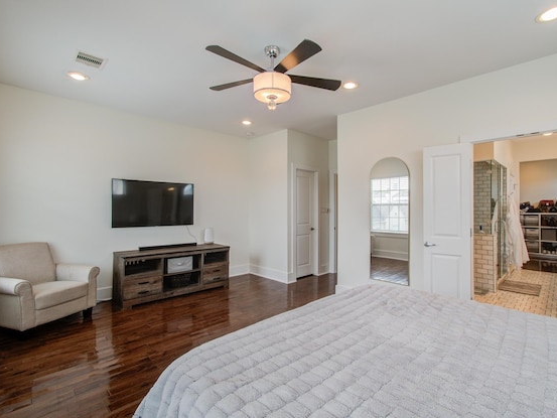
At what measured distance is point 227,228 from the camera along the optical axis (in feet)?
18.7

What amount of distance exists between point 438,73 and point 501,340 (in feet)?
8.86

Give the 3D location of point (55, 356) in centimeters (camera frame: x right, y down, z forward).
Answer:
(-200, 132, 266)

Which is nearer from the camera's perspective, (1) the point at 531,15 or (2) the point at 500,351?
(2) the point at 500,351

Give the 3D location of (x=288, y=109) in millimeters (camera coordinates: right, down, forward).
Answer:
(150, -1444, 4173)

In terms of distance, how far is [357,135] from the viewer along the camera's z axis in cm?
422

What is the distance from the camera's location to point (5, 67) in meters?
3.10

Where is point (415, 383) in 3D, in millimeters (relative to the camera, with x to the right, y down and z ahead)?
(538, 684, 1116)

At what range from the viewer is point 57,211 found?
3.90 metres

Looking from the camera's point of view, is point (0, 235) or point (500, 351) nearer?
point (500, 351)

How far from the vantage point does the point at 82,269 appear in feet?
11.7

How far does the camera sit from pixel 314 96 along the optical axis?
366 cm

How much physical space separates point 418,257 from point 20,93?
17.5ft

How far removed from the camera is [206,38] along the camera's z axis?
8.11ft

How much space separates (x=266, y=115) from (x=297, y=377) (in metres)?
3.94

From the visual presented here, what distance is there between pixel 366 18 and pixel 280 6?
0.66 m

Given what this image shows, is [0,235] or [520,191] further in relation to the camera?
[520,191]

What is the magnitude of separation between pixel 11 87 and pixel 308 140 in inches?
171

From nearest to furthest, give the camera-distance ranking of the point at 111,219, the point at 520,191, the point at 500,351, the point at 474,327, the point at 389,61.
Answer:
the point at 500,351 → the point at 474,327 → the point at 389,61 → the point at 111,219 → the point at 520,191

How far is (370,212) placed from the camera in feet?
13.4

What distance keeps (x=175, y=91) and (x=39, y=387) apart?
124 inches

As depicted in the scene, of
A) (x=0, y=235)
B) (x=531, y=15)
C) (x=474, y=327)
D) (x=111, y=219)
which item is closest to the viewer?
(x=474, y=327)

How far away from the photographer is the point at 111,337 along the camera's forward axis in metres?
3.03
